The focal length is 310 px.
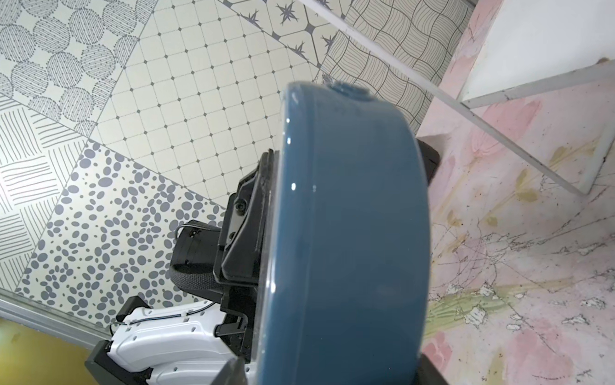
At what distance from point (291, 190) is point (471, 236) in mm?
399

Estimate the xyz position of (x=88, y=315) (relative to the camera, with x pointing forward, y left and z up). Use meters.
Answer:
(0.657, 0.448, -0.236)

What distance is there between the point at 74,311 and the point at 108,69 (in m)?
0.46

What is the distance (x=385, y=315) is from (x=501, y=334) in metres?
0.31

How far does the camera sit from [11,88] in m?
0.59

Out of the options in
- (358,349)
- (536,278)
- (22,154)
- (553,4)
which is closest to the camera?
(358,349)

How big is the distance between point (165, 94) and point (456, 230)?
587 mm

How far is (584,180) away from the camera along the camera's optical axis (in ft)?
0.95

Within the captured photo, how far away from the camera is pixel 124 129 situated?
0.63 meters

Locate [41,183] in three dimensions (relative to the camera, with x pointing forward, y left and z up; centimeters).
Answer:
(61.8, 50.9, 1.4)

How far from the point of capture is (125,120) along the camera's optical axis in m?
0.63

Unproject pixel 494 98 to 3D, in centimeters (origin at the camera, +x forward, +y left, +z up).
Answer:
(22.1, -13.8, 6.4)

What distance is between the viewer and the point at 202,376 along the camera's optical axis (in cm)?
38.5

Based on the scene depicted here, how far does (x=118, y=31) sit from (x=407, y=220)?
2.381 ft

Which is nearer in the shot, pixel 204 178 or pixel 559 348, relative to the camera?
pixel 559 348

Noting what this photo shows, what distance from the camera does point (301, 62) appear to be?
2.232 ft

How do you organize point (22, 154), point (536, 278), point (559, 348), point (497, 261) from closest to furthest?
1. point (559, 348)
2. point (536, 278)
3. point (497, 261)
4. point (22, 154)

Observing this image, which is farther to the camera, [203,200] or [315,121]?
[203,200]

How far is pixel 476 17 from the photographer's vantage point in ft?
2.16

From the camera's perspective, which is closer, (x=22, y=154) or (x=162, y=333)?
(x=162, y=333)

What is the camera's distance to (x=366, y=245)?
0.07m

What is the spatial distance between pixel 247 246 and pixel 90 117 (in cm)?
60.1

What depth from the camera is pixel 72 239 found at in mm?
637
